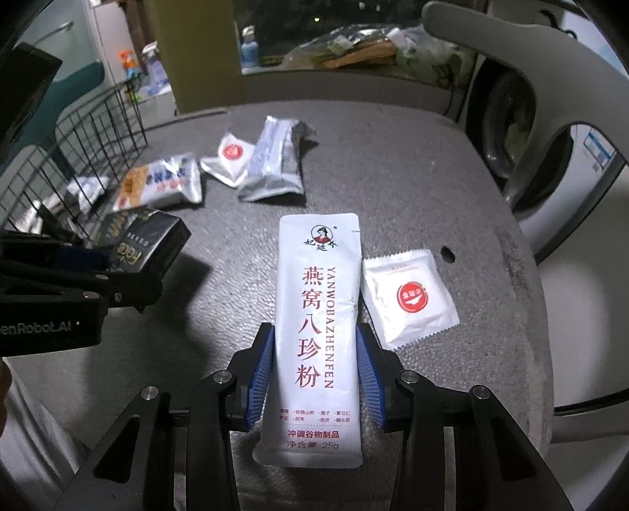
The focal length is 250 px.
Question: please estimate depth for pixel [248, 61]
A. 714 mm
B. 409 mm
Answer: A

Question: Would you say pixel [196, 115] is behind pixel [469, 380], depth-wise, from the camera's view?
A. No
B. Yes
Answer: B

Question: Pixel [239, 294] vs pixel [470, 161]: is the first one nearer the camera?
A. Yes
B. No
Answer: A

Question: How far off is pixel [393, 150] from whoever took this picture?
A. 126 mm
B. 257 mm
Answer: B

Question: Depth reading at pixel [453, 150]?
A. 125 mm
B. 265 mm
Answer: B

